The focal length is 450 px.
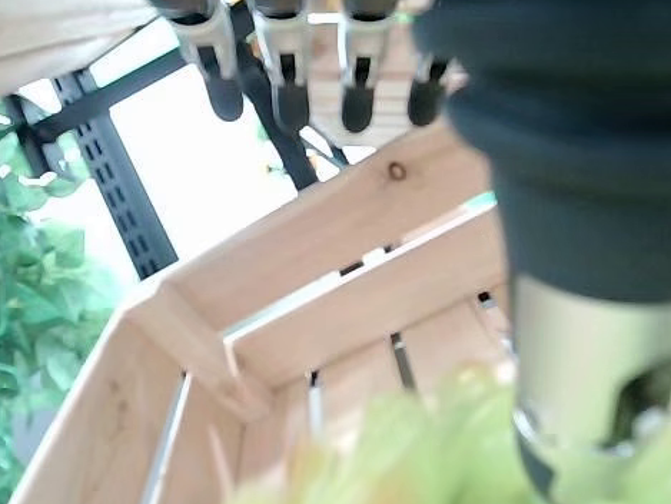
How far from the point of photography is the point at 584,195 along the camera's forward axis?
54mm

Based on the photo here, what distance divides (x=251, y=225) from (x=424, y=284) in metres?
0.10

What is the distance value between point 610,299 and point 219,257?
0.21 m

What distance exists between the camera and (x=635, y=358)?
68 millimetres

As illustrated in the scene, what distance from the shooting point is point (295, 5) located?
5.69 inches

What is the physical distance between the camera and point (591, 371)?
0.234 feet

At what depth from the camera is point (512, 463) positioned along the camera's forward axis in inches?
4.57

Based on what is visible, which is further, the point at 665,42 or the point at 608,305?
the point at 608,305

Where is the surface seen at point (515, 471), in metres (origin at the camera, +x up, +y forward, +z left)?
(-0.058, 0.115, -0.047)

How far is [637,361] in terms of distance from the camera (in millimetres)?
68

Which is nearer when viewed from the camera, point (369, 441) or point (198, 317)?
point (369, 441)

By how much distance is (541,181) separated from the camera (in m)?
0.06

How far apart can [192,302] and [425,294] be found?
0.13 metres

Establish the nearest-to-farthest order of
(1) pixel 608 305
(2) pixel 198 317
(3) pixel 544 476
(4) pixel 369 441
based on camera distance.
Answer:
(1) pixel 608 305 → (3) pixel 544 476 → (4) pixel 369 441 → (2) pixel 198 317

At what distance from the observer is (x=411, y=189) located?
0.24m

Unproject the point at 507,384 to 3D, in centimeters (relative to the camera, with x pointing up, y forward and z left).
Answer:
(-4.0, 13.4, -5.2)

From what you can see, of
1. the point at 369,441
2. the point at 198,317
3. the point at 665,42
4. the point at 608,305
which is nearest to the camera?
the point at 665,42

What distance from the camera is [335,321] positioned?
0.26 metres

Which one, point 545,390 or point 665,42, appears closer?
point 665,42

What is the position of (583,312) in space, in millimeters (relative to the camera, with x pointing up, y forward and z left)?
(-9, 66, -37)

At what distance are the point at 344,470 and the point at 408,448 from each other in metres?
0.02

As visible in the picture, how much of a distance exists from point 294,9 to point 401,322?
0.17m
